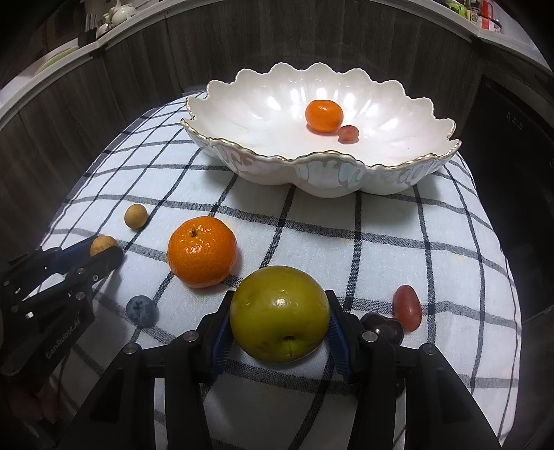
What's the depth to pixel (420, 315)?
about 10.3 centimetres
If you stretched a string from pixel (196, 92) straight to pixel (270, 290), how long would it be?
about 80.5 centimetres
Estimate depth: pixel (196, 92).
about 59.6 centimetres
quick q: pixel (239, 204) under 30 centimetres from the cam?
yep
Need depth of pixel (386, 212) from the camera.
about 16.4 centimetres
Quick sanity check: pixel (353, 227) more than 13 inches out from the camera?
nope
